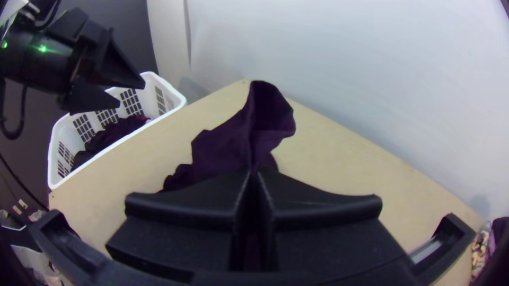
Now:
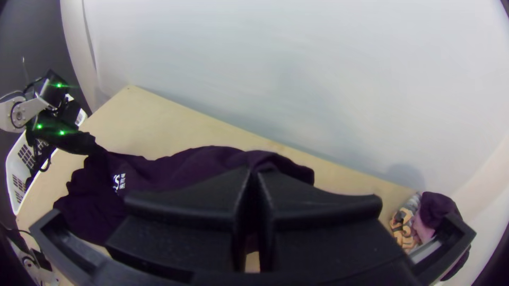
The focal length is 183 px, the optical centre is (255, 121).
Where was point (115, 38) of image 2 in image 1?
[236, 25]
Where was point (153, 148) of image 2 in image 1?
[297, 154]
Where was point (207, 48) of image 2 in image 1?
[366, 59]
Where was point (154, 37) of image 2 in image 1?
[299, 33]
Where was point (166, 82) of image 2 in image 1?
[302, 85]
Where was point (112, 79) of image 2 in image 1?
[217, 70]
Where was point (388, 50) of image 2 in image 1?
[495, 90]
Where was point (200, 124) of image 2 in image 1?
[342, 136]
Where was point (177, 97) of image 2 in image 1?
[311, 104]
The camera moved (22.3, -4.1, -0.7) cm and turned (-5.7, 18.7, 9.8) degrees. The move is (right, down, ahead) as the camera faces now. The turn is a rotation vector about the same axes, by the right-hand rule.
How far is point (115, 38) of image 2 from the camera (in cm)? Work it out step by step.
In image 1: (236, 25)
Lens distortion: too large to triangulate
Estimated depth ≈ 46.5 cm
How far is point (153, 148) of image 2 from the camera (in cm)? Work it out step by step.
In image 1: (297, 154)
Lens distortion: too large to triangulate
Estimated depth ≈ 39.9 cm
